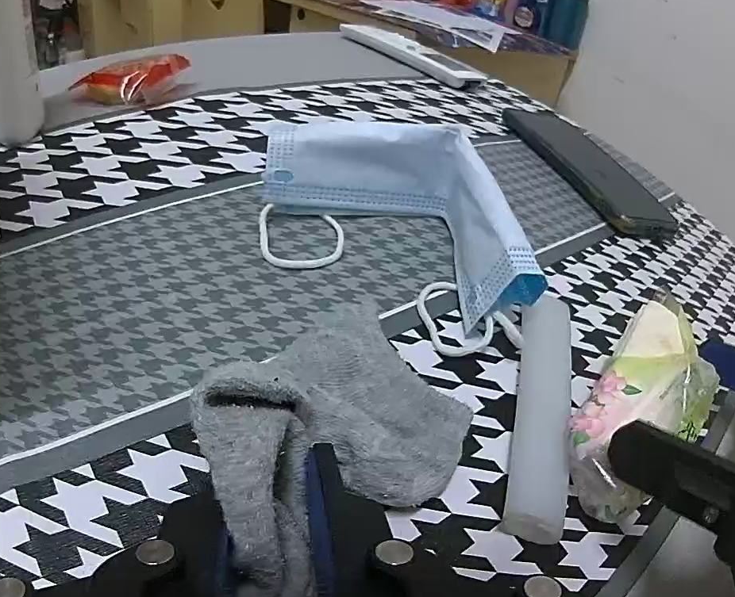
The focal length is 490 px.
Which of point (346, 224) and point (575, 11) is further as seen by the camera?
point (575, 11)

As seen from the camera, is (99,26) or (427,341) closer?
(427,341)

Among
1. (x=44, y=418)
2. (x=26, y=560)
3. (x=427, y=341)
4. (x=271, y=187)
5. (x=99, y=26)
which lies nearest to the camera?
(x=26, y=560)

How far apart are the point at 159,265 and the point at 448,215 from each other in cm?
13.3

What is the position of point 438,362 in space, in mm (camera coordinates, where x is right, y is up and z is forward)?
(26, -23, 175)

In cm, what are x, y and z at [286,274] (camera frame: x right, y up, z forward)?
(-3.2, 0.9, 19.2)

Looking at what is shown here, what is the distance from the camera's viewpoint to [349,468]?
130mm

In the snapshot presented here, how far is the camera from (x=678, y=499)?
10.2 cm

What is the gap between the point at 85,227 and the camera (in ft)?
0.626

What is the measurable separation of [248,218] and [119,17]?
8.275ft

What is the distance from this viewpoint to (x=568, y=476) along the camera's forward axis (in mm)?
142

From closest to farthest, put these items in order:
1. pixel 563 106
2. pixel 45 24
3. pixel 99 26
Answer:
pixel 563 106
pixel 99 26
pixel 45 24

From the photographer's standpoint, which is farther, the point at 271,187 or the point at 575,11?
the point at 575,11

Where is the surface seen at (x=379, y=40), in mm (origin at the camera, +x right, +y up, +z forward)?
(23, 276, 474)

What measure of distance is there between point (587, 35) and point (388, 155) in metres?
1.055

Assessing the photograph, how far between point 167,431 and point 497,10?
1161mm

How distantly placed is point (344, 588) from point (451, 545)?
6.6cm

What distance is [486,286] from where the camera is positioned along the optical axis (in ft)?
0.589

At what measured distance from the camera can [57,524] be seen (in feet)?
0.333

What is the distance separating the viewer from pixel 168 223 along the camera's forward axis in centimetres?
20.4

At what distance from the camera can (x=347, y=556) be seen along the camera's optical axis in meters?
0.078

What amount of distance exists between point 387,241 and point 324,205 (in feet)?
0.108

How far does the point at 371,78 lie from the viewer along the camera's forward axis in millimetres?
408
